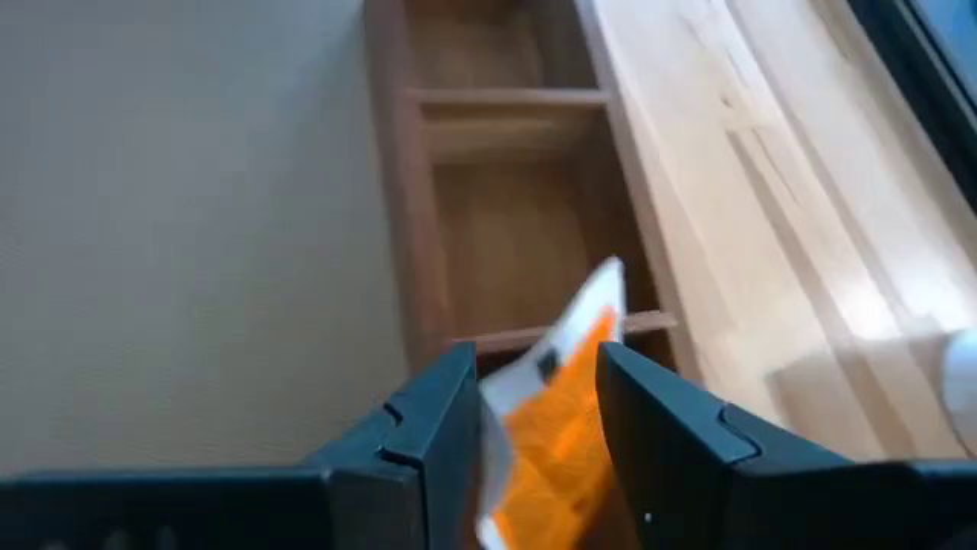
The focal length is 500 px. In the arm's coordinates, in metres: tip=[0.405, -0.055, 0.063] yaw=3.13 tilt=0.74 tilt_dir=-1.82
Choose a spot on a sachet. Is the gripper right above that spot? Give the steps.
Sachet: pixel (588, 313)
Where the gripper would land: (540, 364)
Offset right in the picture ~ 0.013 m
Offset up in the picture ~ 0.013 m
Picture right, in the arm's axes = (cos(yaw), sin(yaw)) = (cos(3.13), sin(3.13)) = (-1.000, 0.012)
Picture up, in the arm's axes = (-sin(yaw), cos(yaw)) = (-0.012, -1.000)
Move = offset right * picture right + offset up * picture up = 0.013 * (-1.000, 0.012) + 0.013 * (-0.012, -1.000) = (-0.013, -0.013) m
Goal = tip + move = (0.405, -0.055) + (-0.013, -0.013) = (0.392, -0.068) m
Length of the move = sqrt((-0.013)**2 + (-0.013)**2) = 0.018 m
Lined up (within 0.02 m)? 0.018 < 0.02, so yes
